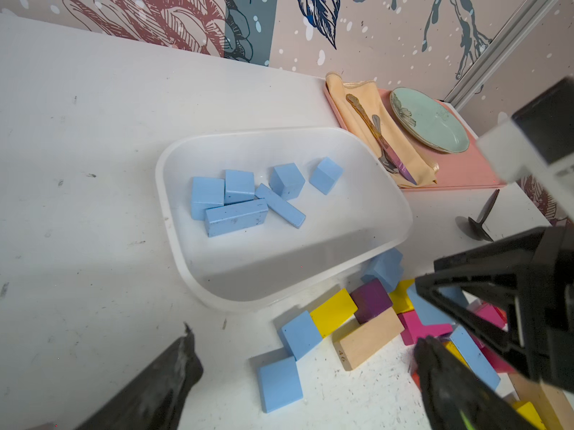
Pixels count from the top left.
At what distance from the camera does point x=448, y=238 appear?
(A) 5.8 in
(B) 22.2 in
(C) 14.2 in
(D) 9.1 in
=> C
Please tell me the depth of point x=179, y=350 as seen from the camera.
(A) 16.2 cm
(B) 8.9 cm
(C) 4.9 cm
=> B
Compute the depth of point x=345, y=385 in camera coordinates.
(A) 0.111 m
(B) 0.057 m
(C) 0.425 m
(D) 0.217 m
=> D
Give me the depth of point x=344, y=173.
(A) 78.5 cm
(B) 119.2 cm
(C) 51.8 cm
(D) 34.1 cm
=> D
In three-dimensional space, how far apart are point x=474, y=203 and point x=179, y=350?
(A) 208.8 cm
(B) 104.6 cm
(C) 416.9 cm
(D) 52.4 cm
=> D
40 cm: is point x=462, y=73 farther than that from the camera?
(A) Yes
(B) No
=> A
